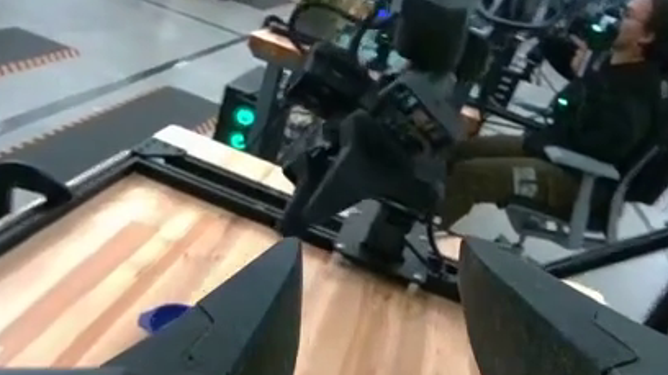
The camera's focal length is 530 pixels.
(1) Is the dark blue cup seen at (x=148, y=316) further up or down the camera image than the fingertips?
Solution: The dark blue cup seen at (x=148, y=316) is further down in the camera image.
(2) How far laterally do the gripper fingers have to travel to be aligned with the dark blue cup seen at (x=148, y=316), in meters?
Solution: Close to 0.190 meters left.
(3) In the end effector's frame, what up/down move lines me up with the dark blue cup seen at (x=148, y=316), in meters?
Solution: Go 0.242 meters down.
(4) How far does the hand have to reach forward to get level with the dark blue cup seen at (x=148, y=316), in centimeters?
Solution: 32.2 centimeters from the fingertips.
